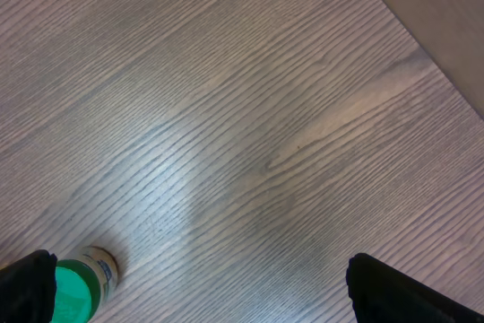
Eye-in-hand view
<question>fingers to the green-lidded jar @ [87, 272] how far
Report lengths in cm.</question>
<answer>22.5 cm</answer>
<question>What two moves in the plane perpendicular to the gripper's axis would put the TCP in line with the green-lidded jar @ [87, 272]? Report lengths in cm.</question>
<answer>left by 11.6 cm, down by 13.9 cm</answer>
